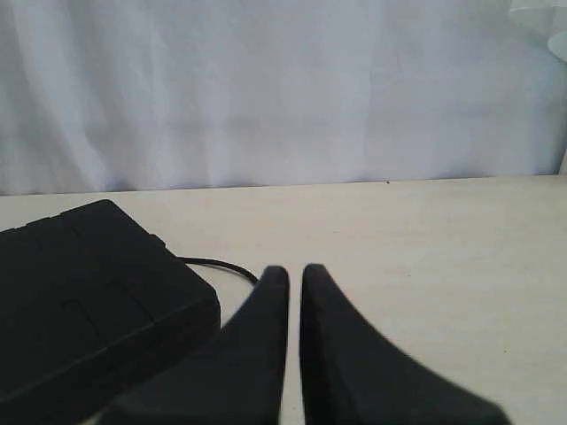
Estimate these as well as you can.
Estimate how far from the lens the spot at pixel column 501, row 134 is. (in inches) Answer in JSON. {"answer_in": 26.7}
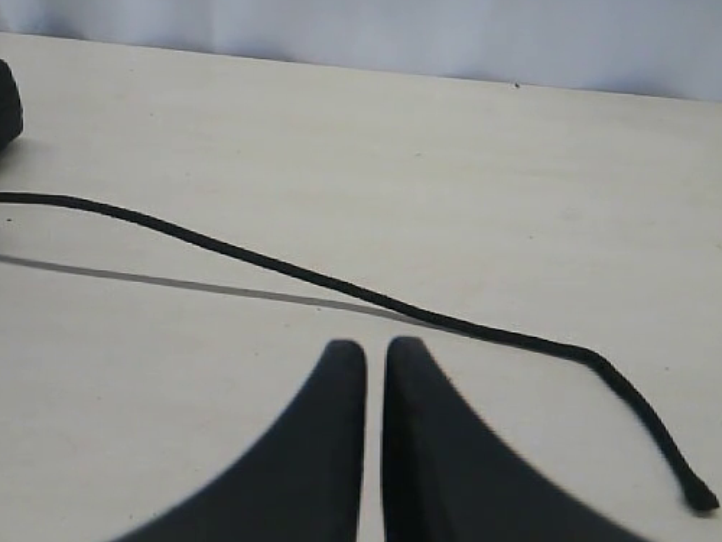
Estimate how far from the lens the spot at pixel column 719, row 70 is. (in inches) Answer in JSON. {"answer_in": 26.5}
